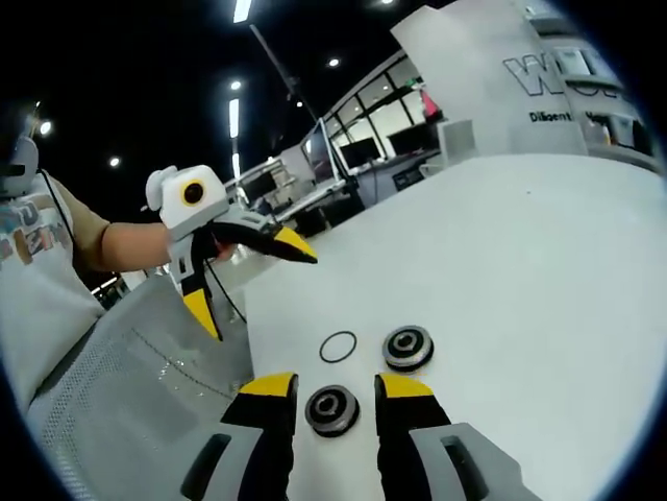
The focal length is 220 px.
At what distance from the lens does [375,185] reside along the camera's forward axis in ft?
6.776

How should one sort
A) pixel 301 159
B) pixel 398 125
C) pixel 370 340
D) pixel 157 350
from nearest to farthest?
pixel 370 340, pixel 157 350, pixel 398 125, pixel 301 159

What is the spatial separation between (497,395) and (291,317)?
11.07 inches

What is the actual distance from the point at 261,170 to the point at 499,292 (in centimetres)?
518.8

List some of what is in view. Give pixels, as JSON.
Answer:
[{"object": "ring", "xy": [339, 348]}]

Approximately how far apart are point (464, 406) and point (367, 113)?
13.836 ft

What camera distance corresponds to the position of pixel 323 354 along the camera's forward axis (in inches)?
8.83

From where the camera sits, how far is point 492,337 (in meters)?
0.145

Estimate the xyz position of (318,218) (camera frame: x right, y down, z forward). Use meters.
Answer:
(-0.271, -0.743, 3.387)

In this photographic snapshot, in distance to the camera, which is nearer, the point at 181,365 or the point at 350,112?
the point at 181,365

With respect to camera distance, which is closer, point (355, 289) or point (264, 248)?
point (264, 248)

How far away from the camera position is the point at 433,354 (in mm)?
165

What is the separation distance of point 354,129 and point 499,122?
3023mm

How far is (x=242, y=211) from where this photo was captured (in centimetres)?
23.5

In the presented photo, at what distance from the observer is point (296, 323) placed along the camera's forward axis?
0.301 m

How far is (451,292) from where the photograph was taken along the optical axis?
0.714 ft

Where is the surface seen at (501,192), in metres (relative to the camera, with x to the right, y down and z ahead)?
(0.380, -0.168, 0.378)

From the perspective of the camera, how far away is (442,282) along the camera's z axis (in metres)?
0.240
